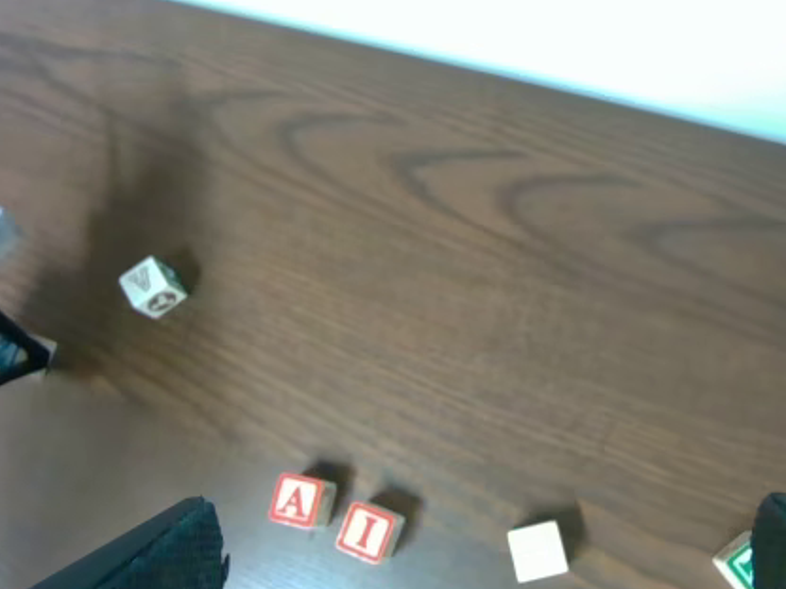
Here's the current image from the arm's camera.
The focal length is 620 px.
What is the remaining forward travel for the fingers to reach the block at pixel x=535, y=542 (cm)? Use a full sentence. Along the tool axis, the block at pixel x=535, y=542 sits beyond the tool tip by 21.0 cm.
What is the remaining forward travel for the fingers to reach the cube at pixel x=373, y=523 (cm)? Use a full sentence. Along the tool axis, the cube at pixel x=373, y=523 sits beyond the tool tip by 22.4 cm.
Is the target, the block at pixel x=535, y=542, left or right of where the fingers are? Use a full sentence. The lateral correction needed for the block at pixel x=535, y=542 is to the right.
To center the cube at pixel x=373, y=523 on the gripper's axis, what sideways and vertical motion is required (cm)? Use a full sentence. To center the cube at pixel x=373, y=523 on the tool axis, the gripper moves 6.7 cm left and 20.5 cm down.
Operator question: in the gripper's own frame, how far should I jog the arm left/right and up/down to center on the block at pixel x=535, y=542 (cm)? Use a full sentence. In the tool frame, pointing the fingers straight at the block at pixel x=535, y=542 calls for a shift of 3.3 cm right and 20.6 cm down.
